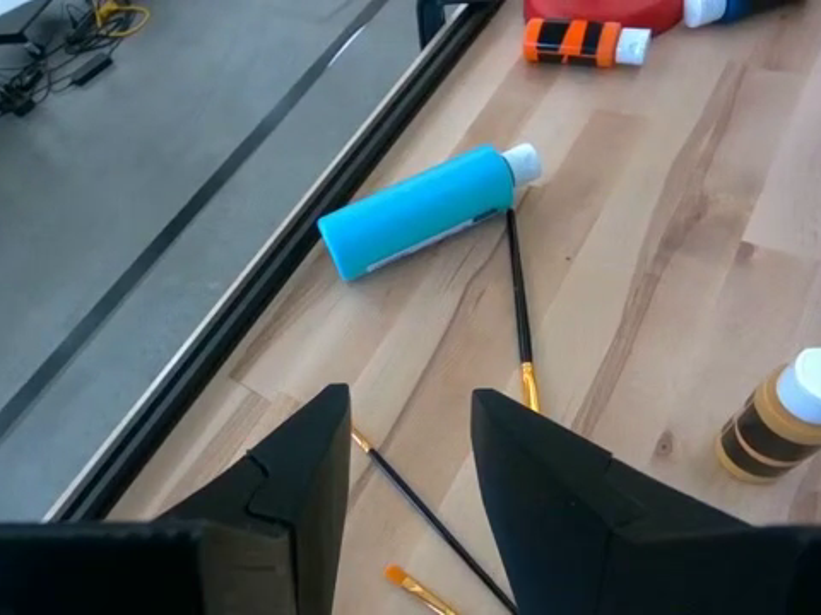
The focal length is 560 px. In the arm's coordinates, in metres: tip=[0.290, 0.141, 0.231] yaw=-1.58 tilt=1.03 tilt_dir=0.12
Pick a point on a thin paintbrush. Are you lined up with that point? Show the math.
Thin paintbrush: at (445, 537)
Where the gripper would land if lowered vertically: (476, 612)
Gap right in the image ≈ -0.011 m
Gap up in the image ≈ 0.038 m
Image right, in the arm's axes = (cos(yaw), sin(yaw)) = (cos(-1.58), sin(-1.58)) = (-0.009, -1.000)
Image up, in the arm's axes = (-sin(yaw), cos(yaw)) = (1.000, -0.009)
Move = gap right × image right + gap up × image up = -0.011 × (-0.009, -1.000) + 0.038 × (1.000, -0.009) = (0.038, 0.011) m
New position = tip + move = (0.290, 0.141) + (0.038, 0.011) = (0.328, 0.152) m
Distance to move = √(0.038² + 0.011²) = 0.040 m
Lined up (within 0.02 m)? 0.040 ≥ 0.02, so no
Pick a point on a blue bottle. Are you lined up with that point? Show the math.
Blue bottle: at (445, 199)
Where the gripper would land if lowered vertically: (476, 612)
Gap right in the image ≈ 0.015 m (measured parallel to the ground, though from here the point appears left of the landing spot)
Gap up in the image ≈ 0.244 m
Image right, in the arm's axes = (cos(yaw), sin(yaw)) = (cos(-1.58), sin(-1.58)) = (-0.009, -1.000)
Image up, in the arm's axes = (-sin(yaw), cos(yaw)) = (1.000, -0.009)
Move = gap right × image right + gap up × image up = 0.015 × (-0.009, -1.000) + 0.244 × (1.000, -0.009) = (0.244, -0.017) m
New position = tip + move = (0.290, 0.141) + (0.244, -0.017) = (0.534, 0.124) m
Distance to move = √(0.244² + (-0.017)²) = 0.245 m
Lined up (within 0.02 m)? 0.245 ≥ 0.02, so no
